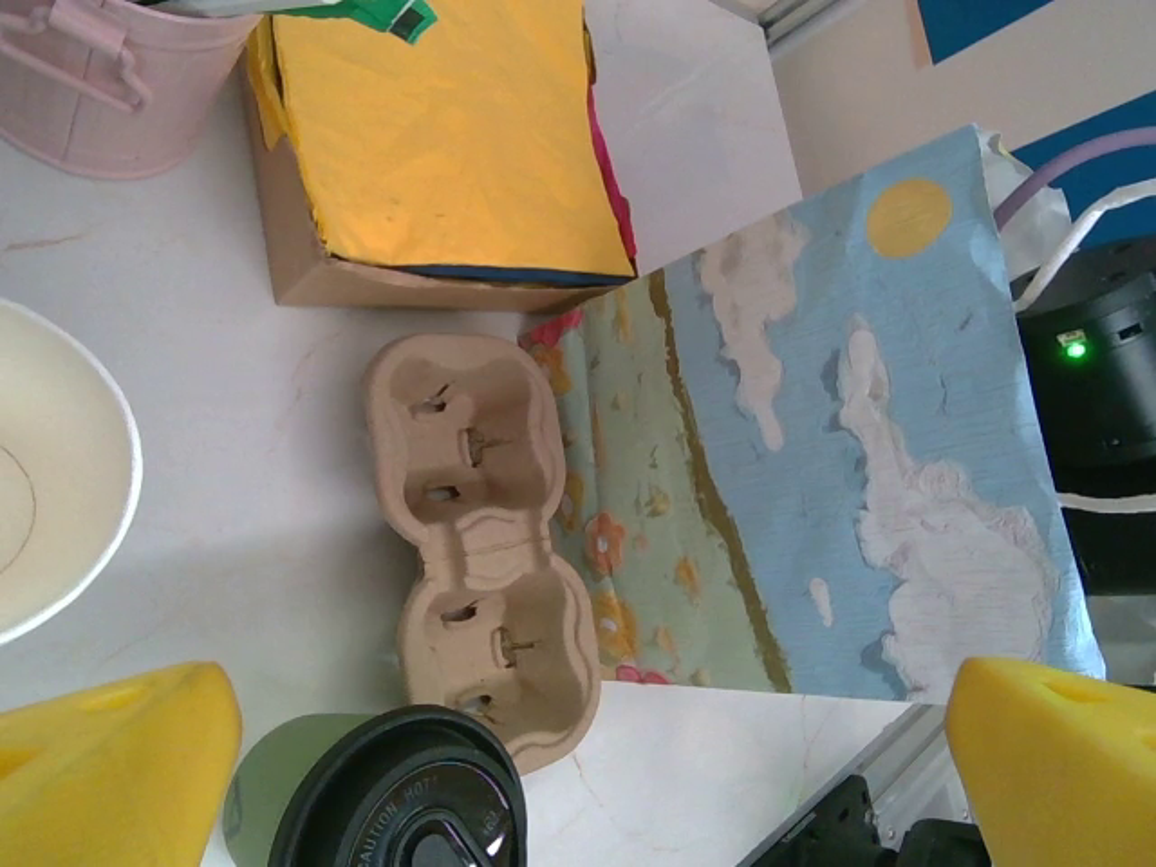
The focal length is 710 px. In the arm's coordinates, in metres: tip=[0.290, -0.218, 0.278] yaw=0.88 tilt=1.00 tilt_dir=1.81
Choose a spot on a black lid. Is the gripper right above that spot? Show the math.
Black lid: pixel (419, 790)
Going straight down, the gripper lands at: (147, 667)
Error right in the picture: about 0.057 m
Error up in the picture: about -0.036 m
Picture right, in the arm's axes = (cos(yaw), sin(yaw)) = (cos(0.88), sin(0.88)) = (0.637, 0.771)
Picture up, in the arm's axes = (-sin(yaw), cos(yaw)) = (-0.771, 0.637)
Move = error right * picture right + error up * picture up = 0.057 * (0.637, 0.771) + (-0.036) * (-0.771, 0.637) = (0.064, 0.021) m
New position = tip + move = (0.290, -0.218) + (0.064, 0.021) = (0.354, -0.197) m
Length of the move = sqrt(0.064^2 + 0.021^2) = 0.067 m
Lined up (within 0.02 m)? 0.067 >= 0.02, so no
